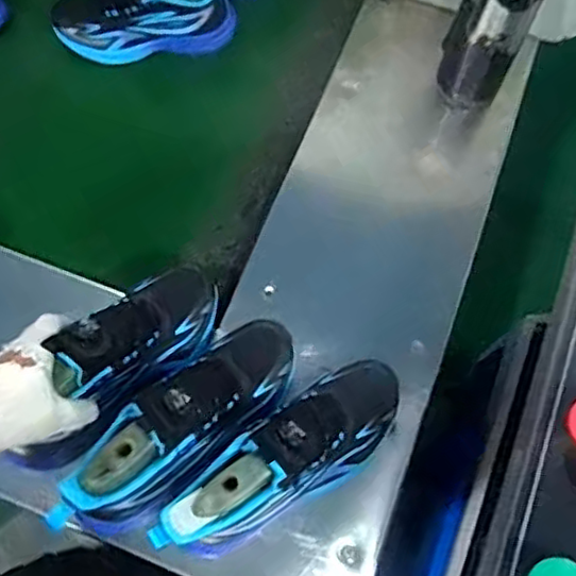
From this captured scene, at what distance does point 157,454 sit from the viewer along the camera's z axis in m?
0.614

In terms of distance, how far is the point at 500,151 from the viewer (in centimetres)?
87.6

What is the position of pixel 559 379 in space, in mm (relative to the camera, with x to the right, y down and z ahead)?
(201, 68, 522)

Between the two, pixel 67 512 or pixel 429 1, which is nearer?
pixel 67 512

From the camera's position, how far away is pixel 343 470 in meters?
0.691

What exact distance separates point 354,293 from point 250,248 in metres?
0.135

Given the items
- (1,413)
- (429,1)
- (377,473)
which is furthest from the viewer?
(429,1)

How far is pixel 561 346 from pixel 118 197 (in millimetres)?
561

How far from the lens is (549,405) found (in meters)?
0.518

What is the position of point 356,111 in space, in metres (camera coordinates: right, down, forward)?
(0.090, -0.234, 0.911)

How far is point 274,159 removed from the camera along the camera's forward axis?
869 millimetres

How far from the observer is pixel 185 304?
2.378 ft

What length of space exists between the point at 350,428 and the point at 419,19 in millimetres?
564

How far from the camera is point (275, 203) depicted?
847mm

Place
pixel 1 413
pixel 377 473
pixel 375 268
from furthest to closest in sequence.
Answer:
pixel 375 268, pixel 377 473, pixel 1 413

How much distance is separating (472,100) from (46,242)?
561mm

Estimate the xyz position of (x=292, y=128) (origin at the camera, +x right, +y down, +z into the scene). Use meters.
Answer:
(0.006, -0.203, 0.876)

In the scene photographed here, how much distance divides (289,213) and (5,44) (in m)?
0.476

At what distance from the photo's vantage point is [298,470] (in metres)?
0.616

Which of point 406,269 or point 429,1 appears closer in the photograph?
point 406,269

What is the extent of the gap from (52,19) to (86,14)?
0.193 feet

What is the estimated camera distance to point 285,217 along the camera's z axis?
842 mm

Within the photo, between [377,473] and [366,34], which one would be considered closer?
[377,473]
